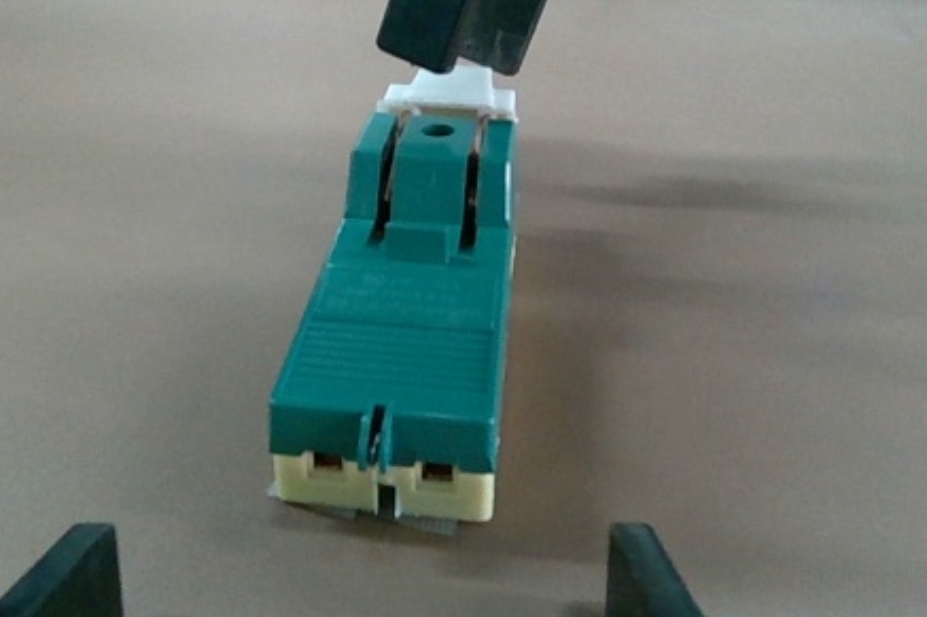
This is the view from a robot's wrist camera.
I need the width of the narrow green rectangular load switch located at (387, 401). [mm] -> 43 mm.
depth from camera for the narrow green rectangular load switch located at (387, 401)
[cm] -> 15.5 cm.
